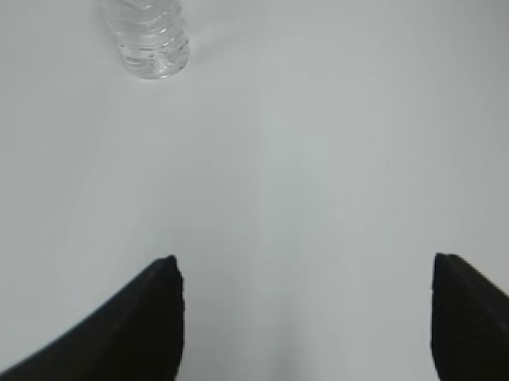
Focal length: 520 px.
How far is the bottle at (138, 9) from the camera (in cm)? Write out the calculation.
Real size ≈ 5.8 cm
Endpoints: (104, 16), (178, 1)
Size in pixels = √((178 - 104)² + (16 - 1)²) = 76 px
Depth = focal length · real size / size in pixels = 520 · 5.8 / 76 = 39.7 cm
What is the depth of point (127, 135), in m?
0.427
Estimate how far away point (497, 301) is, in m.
0.095
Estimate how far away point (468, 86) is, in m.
0.474
